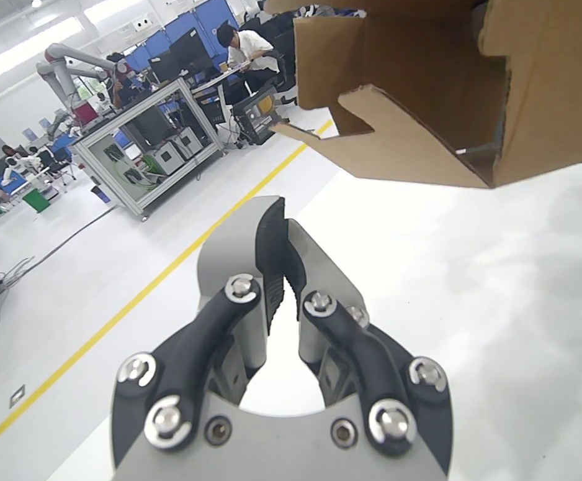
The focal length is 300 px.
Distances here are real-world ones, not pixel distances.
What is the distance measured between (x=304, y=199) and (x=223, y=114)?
1677 millimetres

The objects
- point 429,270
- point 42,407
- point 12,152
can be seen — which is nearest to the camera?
point 429,270

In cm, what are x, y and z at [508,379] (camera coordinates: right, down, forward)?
(21.6, 13.8, 29.6)

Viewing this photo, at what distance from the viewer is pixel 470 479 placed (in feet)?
0.842

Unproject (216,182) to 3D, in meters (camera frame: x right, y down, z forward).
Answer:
(-0.682, -0.533, 2.686)

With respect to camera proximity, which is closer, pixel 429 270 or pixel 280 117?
pixel 429 270

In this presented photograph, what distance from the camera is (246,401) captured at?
406 millimetres

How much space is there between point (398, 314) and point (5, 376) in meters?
2.843

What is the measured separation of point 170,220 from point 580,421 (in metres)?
2.660

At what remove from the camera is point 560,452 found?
0.240 m

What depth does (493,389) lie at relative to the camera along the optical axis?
11.65 inches

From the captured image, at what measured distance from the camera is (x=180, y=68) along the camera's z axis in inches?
107.17

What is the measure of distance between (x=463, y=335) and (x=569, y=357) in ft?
0.314

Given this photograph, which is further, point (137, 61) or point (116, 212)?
point (137, 61)

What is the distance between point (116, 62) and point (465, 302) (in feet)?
11.678

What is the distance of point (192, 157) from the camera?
2.944 meters

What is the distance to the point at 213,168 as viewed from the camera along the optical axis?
2978 mm

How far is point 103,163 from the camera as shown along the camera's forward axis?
2.524 m

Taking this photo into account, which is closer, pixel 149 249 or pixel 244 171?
pixel 149 249

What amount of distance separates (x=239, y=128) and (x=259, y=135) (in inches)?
11.86

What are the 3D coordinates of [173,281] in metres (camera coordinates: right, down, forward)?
(-0.753, 0.265, 1.882)

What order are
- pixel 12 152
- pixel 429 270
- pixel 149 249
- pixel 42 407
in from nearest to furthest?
pixel 429 270
pixel 42 407
pixel 149 249
pixel 12 152

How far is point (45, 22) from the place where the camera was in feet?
18.822
